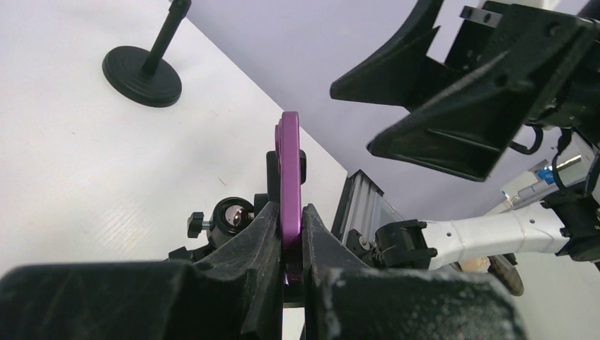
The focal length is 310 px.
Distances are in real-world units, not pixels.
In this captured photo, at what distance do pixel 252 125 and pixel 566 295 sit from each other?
8.366 ft

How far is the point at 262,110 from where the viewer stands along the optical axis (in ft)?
2.15

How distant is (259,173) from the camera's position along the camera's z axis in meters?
0.54

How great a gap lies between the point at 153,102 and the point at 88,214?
0.20 metres

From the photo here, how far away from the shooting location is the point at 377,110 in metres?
0.70

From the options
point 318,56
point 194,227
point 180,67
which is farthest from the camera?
point 318,56

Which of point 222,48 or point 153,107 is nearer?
point 153,107

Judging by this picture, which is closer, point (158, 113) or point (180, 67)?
point (158, 113)

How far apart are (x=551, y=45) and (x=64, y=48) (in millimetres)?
529

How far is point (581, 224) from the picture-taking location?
16.80 inches

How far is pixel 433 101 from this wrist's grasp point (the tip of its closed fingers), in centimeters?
11.0

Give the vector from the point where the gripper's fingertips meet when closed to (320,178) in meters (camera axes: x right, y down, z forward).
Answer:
(0.039, -0.007, 0.509)

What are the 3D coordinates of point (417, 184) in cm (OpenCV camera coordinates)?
(29.0, 2.8, 78.7)

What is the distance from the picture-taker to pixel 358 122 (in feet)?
2.40

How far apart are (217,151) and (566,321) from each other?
2577 mm

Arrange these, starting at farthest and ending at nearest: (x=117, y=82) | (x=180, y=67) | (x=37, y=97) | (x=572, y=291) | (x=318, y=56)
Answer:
(x=572, y=291), (x=318, y=56), (x=180, y=67), (x=117, y=82), (x=37, y=97)

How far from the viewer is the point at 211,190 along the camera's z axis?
1.461 feet

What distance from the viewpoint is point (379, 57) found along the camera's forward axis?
25.8cm

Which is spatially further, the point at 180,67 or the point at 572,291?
the point at 572,291

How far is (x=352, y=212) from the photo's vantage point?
671mm

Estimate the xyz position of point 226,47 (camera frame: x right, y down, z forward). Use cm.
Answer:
(-18.0, -29.2, 71.2)

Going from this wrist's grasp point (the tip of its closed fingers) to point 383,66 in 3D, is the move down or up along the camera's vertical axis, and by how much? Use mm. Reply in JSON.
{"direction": "up", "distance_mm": 107}

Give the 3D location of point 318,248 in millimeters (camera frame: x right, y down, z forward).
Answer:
(4, 22, 88)

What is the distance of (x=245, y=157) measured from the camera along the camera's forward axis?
534mm

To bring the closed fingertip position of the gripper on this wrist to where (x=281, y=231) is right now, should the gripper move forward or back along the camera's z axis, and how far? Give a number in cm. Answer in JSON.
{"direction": "back", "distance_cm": 4.1}

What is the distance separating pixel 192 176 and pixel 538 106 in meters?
0.40

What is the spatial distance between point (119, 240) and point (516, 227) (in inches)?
20.55
